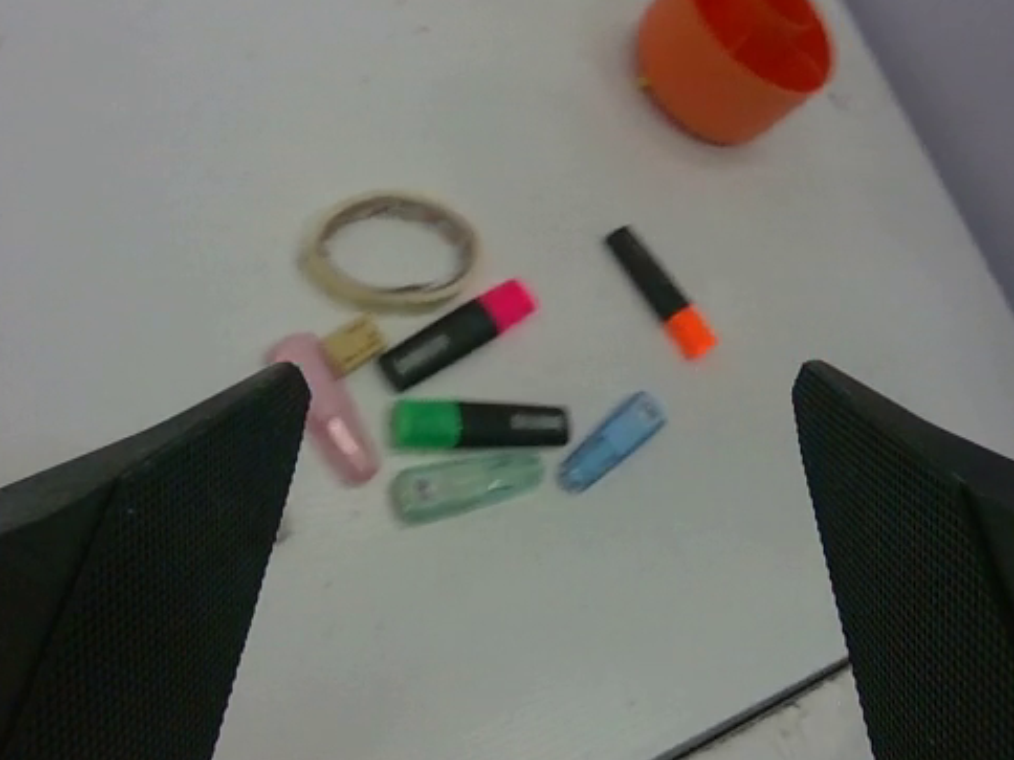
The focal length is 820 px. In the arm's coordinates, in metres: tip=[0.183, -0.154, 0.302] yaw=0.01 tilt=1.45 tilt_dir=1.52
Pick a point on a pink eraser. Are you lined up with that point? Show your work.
Pink eraser: at (336, 426)
Going straight down, the gripper lands at: (273, 664)
Offset right in the picture ≈ 0.007 m
Offset up in the picture ≈ 0.111 m
Picture right, in the arm's axes = (cos(yaw), sin(yaw)) = (cos(0.01), sin(0.01)) = (1.000, 0.010)
Picture up, in the arm's axes = (-sin(yaw), cos(yaw)) = (-0.010, 1.000)
Move = offset right × picture right + offset up × picture up = 0.007 × (1.000, 0.010) + 0.111 × (-0.010, 1.000) = (0.006, 0.111) m
New position = tip + move = (0.183, -0.154) + (0.006, 0.111) = (0.189, -0.043) m
Distance to move = √(0.006² + 0.111²) = 0.111 m
Lined up (within 0.02 m)? 0.111 ≥ 0.02, so no
